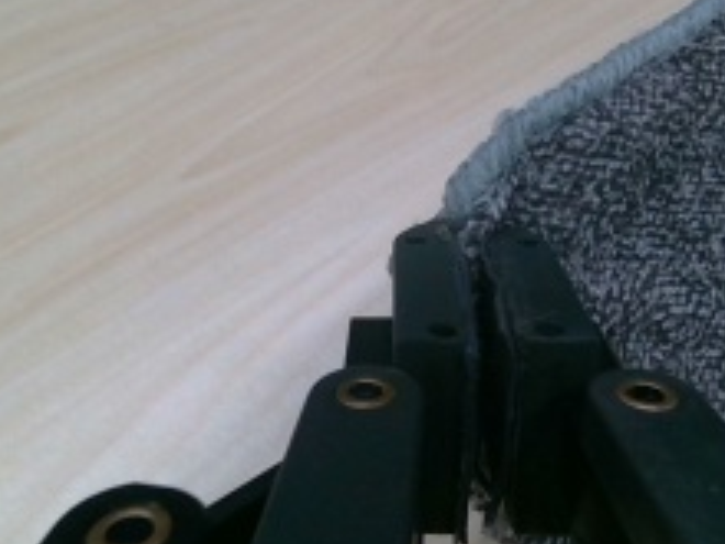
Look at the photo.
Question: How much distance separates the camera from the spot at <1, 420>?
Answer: 198 mm

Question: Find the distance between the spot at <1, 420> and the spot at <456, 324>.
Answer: 161 mm

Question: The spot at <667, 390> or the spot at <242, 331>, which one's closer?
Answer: the spot at <667, 390>

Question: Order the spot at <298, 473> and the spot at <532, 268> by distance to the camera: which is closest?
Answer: the spot at <298, 473>

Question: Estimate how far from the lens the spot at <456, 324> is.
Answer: 82 mm

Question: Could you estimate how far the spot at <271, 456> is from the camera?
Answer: 185 mm

